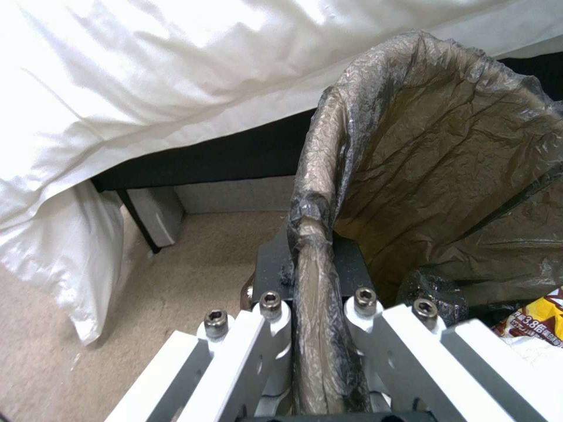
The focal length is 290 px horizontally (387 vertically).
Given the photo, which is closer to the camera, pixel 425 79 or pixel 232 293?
pixel 425 79

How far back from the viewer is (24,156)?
402 millimetres

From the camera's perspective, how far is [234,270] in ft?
2.164

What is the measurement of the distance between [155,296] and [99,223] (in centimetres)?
17.4

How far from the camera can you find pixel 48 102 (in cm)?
36.8

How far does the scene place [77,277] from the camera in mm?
546

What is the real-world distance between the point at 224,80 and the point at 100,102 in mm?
164

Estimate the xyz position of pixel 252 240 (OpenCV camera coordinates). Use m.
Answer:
(-0.069, 0.051, 0.700)

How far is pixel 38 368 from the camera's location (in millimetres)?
635

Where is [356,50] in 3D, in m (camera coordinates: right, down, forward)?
(0.090, -0.144, 0.336)

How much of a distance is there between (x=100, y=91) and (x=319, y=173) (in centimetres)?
35.3

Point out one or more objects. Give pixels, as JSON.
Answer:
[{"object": "yellow wrapper", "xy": [536, 319]}]

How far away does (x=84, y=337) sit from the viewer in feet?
1.925

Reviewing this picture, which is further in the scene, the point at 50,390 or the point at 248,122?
the point at 50,390

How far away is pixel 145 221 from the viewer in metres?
0.666

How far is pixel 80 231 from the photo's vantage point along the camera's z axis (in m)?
0.539

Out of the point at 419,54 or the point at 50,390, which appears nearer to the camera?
the point at 419,54

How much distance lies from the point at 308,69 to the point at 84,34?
260 mm
